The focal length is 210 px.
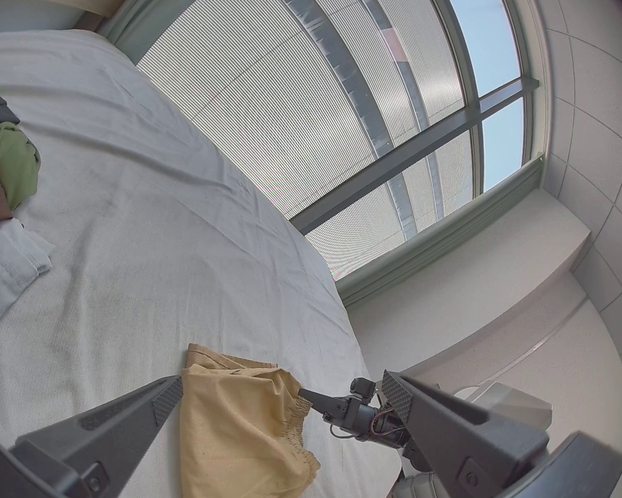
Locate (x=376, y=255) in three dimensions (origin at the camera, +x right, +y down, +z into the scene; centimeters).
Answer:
(57.8, 4.9, 189.1)

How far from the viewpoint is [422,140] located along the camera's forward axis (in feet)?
4.43

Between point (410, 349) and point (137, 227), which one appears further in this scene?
point (410, 349)

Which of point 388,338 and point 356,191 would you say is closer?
point 356,191

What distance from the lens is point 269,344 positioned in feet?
1.41

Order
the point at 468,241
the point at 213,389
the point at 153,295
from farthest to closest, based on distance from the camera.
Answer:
the point at 468,241
the point at 153,295
the point at 213,389

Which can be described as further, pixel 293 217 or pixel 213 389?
pixel 293 217

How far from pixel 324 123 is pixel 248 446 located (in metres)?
1.37

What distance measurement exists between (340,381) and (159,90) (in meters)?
1.36

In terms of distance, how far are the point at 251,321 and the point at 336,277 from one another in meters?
1.55

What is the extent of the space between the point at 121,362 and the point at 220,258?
1.021 ft

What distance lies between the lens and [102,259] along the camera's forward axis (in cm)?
19.8

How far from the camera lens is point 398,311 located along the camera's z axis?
1.95 m

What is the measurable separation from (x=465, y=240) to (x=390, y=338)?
4.079 ft

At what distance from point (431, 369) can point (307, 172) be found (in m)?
2.34

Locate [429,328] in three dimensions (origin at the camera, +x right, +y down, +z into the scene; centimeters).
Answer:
(109.4, 69.2, 176.7)

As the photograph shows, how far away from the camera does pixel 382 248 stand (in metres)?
1.87

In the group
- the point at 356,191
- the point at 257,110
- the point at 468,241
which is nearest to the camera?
the point at 257,110

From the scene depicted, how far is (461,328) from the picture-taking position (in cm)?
165.0

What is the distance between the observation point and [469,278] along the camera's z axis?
1810 mm

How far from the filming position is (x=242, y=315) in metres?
0.41

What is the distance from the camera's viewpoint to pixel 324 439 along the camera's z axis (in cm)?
37.8

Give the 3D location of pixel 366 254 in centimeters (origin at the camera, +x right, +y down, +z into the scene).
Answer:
(48.3, 4.2, 185.9)
